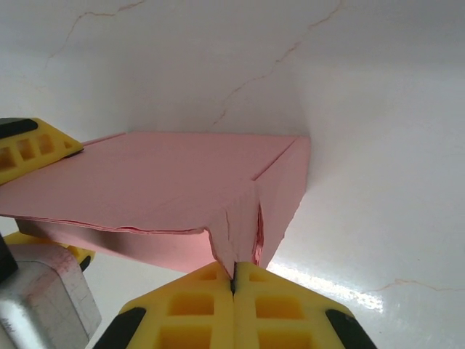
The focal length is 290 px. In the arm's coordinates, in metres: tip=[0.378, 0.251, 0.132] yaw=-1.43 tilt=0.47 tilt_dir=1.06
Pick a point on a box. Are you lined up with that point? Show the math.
Box: at (160, 182)
Going straight down, the gripper lands at: (258, 245)
Error right in the picture ≈ -0.037 m
Error up in the picture ≈ 0.026 m
Picture right, in the arm's axes = (cos(yaw), sin(yaw)) = (cos(-1.43), sin(-1.43)) = (0.140, -0.990)
Picture up, in the arm's axes = (-sin(yaw), cos(yaw)) = (0.990, 0.140)
Move = error right × picture right + error up × picture up = -0.037 × (0.140, -0.990) + 0.026 × (0.990, 0.140) = (0.021, 0.040) m
New position = tip + move = (0.378, 0.251) + (0.021, 0.040) = (0.399, 0.291) m
Length of the move = √(0.021² + 0.040²) = 0.045 m
Lined up (within 0.02 m)? 0.045 ≥ 0.02, so no
